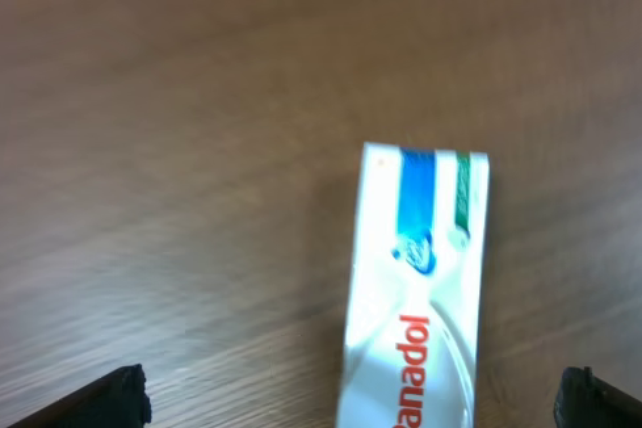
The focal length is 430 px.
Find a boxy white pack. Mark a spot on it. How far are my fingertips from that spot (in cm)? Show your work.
Where the fingertips would meet: at (350, 388), depth ≈ 9.5 cm
Boxy white pack: at (403, 422), depth ≈ 15.5 cm
Forward = object depth − fingertip depth = 15.5 − 9.5 = 6.0 cm
Right of the fingertips ≈ 1.9 cm
Down from the fingertips ≈ 3.4 cm
Total distance = √(forward² + right² + down²) = √(6.0² + 1.9² + 3.4²) = 7.2 cm
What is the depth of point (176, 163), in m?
0.198
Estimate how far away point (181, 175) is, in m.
0.197
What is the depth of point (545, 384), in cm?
18.2
